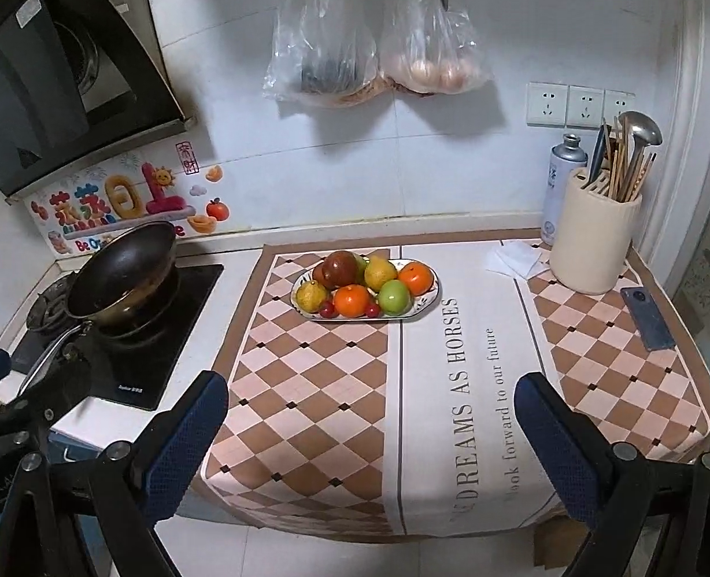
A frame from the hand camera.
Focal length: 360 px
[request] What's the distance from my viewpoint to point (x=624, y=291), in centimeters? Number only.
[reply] 56.7
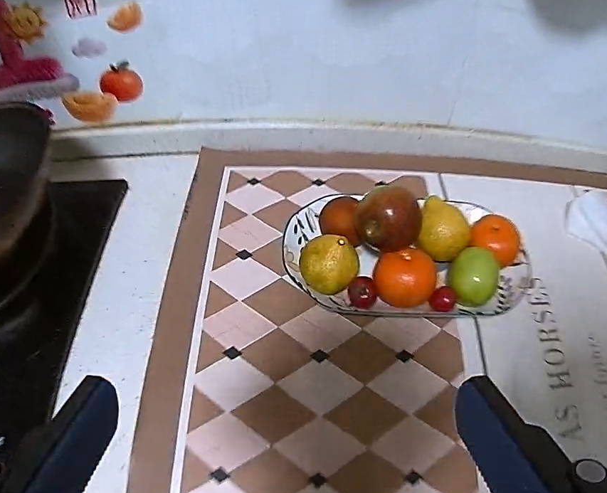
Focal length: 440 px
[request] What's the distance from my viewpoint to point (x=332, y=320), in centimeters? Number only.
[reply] 44.0
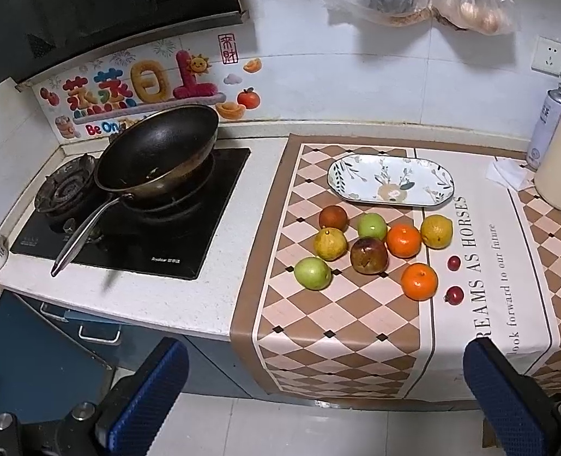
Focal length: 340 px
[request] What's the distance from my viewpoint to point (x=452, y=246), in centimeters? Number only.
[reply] 58.4
